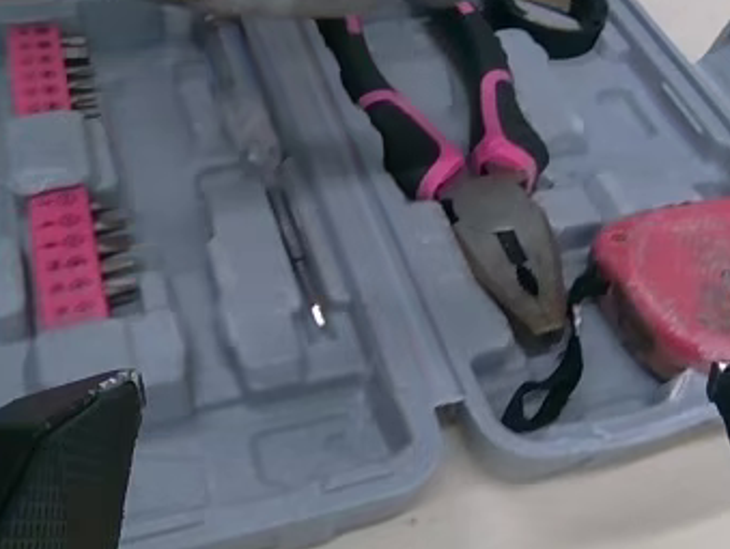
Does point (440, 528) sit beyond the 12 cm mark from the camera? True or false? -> true
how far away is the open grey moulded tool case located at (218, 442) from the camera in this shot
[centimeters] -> 19.2 cm
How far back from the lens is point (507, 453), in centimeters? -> 19.3 cm
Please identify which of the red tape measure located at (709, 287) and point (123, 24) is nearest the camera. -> the red tape measure located at (709, 287)
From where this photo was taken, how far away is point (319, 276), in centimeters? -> 22.3 cm
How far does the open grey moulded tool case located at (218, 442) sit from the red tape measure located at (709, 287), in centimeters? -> 13.2 cm
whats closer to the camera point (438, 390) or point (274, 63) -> point (438, 390)
